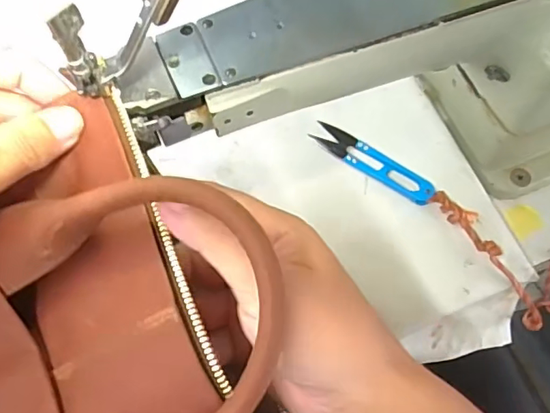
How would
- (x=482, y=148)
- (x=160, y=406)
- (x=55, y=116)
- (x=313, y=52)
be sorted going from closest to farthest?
(x=160, y=406) < (x=55, y=116) < (x=313, y=52) < (x=482, y=148)

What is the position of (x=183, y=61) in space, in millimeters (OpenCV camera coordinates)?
(-45, -71, 264)

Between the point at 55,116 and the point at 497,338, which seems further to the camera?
the point at 497,338

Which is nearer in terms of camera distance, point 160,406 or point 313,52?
point 160,406

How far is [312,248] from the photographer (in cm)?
23.0

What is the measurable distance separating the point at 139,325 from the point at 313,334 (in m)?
0.071

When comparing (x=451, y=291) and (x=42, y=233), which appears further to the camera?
(x=451, y=291)

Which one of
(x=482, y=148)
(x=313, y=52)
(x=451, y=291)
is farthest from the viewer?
(x=482, y=148)

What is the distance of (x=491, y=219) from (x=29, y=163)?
0.294 m

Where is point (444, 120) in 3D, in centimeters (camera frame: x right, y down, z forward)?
(13.6, -6.8, 41.3)

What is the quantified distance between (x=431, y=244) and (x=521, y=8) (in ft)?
0.510

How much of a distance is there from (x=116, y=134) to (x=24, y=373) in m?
0.111

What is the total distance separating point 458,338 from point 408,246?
0.284 ft

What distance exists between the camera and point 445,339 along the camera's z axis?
0.377 m

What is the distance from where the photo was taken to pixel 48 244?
0.212 metres

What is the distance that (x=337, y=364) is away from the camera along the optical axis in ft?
0.672

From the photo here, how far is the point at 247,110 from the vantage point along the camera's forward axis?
0.276 m

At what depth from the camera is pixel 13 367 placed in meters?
0.220

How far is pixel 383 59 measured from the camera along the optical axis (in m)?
0.279

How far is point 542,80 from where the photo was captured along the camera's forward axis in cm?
30.2

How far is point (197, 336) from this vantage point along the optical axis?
206mm

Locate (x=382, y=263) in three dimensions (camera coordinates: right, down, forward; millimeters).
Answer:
(77, 40, 363)

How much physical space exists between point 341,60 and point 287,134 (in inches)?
5.46
